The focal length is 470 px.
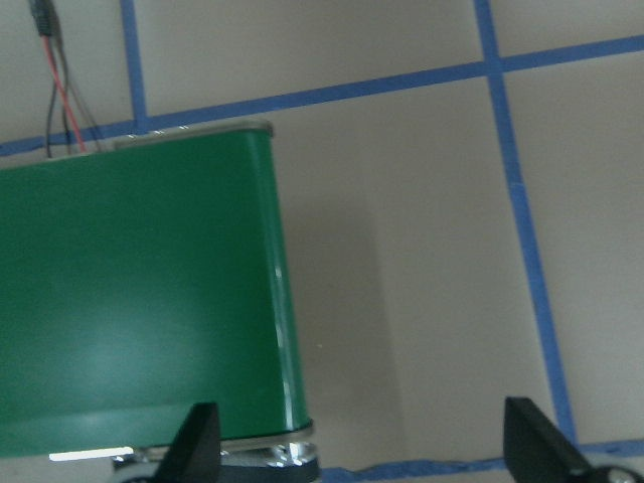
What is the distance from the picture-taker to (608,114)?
0.946 ft

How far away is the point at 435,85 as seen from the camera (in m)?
0.301

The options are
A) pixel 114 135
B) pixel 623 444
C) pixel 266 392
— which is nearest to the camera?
pixel 266 392

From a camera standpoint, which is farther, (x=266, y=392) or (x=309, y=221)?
(x=309, y=221)

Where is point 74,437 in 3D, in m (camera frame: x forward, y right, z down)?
(0.239, -0.130, 0.101)

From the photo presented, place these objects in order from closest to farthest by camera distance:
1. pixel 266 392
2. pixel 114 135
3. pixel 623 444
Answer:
1. pixel 266 392
2. pixel 623 444
3. pixel 114 135

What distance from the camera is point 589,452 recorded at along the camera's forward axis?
0.275 m

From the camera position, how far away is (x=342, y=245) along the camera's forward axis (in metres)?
0.300

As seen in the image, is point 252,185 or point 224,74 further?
point 224,74

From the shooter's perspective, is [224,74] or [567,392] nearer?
[567,392]

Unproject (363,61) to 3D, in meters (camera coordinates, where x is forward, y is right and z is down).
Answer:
(0.308, 0.025, -0.118)

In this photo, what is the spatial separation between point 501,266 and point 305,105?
0.536 ft

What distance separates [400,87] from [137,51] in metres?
0.186

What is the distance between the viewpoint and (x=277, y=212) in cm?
24.2

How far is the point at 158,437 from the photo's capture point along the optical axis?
23.4 centimetres

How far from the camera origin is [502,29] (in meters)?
0.299

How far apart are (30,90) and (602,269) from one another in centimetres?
40.5

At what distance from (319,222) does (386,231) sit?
4.4cm

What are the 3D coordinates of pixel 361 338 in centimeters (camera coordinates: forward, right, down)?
(29.4, 2.2, 6.2)

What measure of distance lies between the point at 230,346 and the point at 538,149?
8.64 inches

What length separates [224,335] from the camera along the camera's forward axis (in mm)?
234

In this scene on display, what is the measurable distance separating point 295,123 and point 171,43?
10.7 centimetres

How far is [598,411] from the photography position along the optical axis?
0.907 feet
